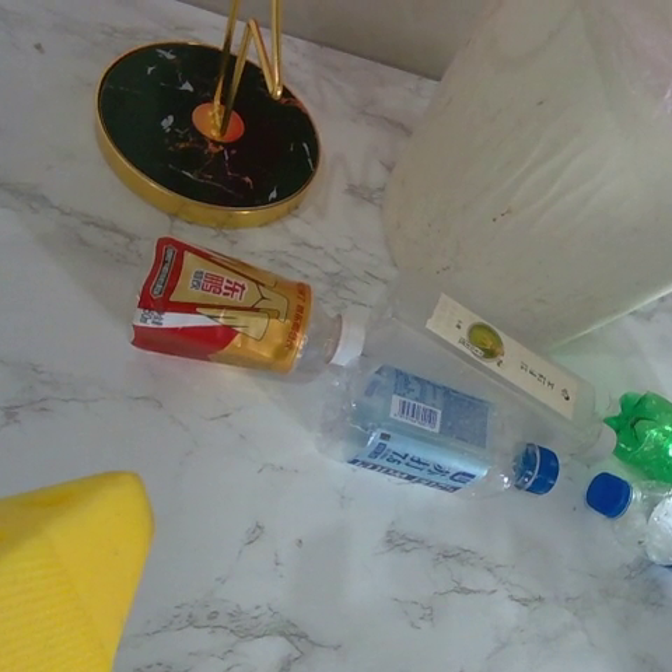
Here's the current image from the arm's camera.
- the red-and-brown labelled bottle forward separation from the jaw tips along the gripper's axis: 19 cm
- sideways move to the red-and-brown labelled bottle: 11 cm left
